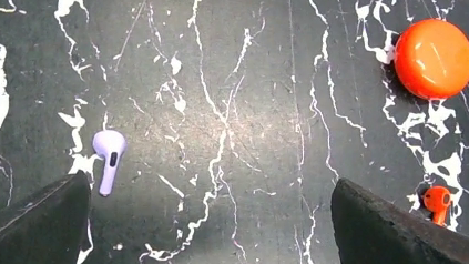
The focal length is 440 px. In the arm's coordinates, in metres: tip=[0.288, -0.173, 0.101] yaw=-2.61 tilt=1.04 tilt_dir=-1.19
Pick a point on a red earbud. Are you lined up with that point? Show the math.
Red earbud: pixel (436, 200)
Spot straight below the gripper: (170, 193)
Error right in the picture ≈ 0.155 m
Error up in the picture ≈ -0.003 m
Picture right, in the arm's axes = (cos(yaw), sin(yaw)) = (cos(-2.61), sin(-2.61)) = (-0.862, -0.507)
Picture up, in the arm's axes = (-sin(yaw), cos(yaw)) = (0.507, -0.862)
Move = error right × picture right + error up × picture up = 0.155 × (-0.862, -0.507) + (-0.003) × (0.507, -0.862) = (-0.135, -0.076) m
New position = tip + move = (0.288, -0.173) + (-0.135, -0.076) = (0.153, -0.249) m
Length of the move = √((-0.135)² + (-0.076)²) = 0.155 m
Lined up (within 0.02 m)? 0.155 ≥ 0.02, so no
